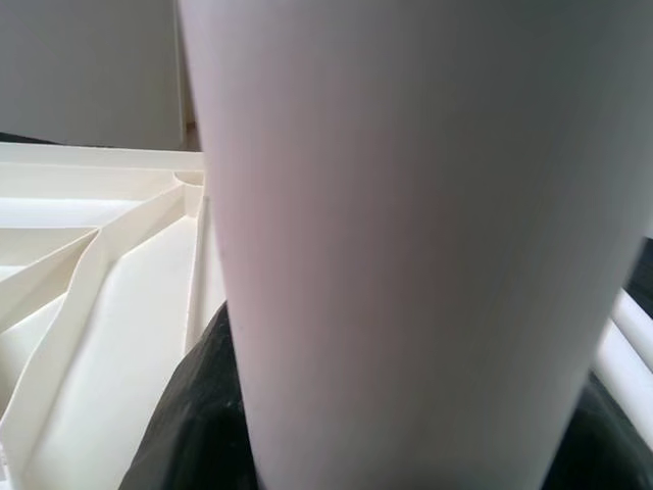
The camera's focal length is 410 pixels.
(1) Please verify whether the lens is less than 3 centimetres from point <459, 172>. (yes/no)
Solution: No
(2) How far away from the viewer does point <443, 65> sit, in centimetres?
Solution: Roughly 4.3 centimetres
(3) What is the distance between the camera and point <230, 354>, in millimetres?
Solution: Roughly 65 millimetres
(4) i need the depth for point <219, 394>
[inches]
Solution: Roughly 2.4 inches
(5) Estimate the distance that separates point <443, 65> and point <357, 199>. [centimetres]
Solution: Roughly 1.7 centimetres
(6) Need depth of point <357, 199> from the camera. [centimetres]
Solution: Roughly 4.8 centimetres
